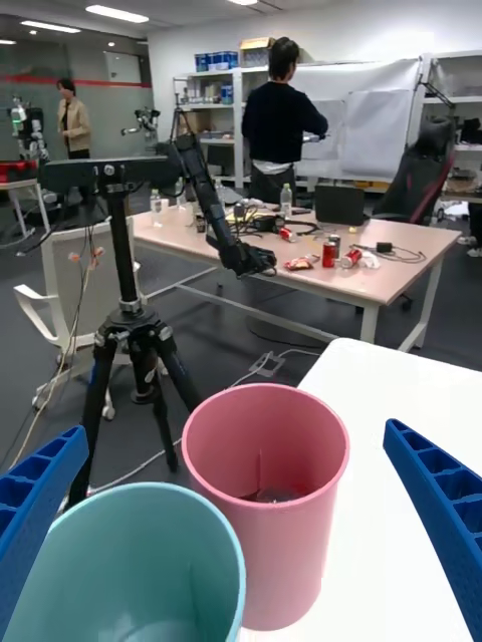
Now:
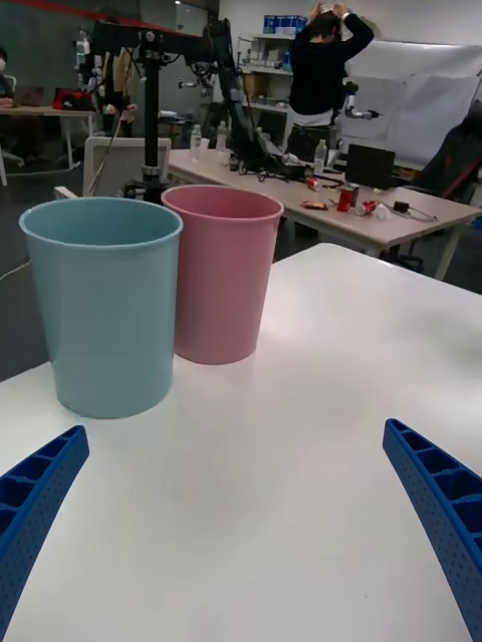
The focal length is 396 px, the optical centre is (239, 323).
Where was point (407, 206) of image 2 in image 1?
[390, 245]
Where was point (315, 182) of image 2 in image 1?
[290, 232]
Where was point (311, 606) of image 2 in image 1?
out of view
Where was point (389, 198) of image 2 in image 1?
[367, 236]
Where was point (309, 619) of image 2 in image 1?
out of view
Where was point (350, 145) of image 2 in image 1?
[317, 187]
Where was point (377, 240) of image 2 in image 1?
[375, 299]
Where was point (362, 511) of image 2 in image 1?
out of view
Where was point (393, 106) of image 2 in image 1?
[337, 125]
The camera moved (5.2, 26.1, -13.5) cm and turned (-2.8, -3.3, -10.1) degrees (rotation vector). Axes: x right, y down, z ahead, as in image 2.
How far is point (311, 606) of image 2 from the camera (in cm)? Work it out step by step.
In image 1: out of view, so can't triangulate
Estimated depth ≈ 32.1 cm
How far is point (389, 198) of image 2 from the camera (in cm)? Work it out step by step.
In image 1: (367, 236)
Lens distortion: small
Without the rotation = (367, 236) rotated by (2.8, 3.3, 10.1) degrees = (410, 240)
Disparity in y = 240 - 198 = 42 px
Pixels from centre = 240 - 323 = -83 px
Depth = (focal length · move down - pixels from centre · move ahead) / disparity = (396 · 26.1 - (-83) · (-13.5)) / 42 = (10335.6 - 1120.5) / 42 = 9215.1 / 42 = 219.4 cm
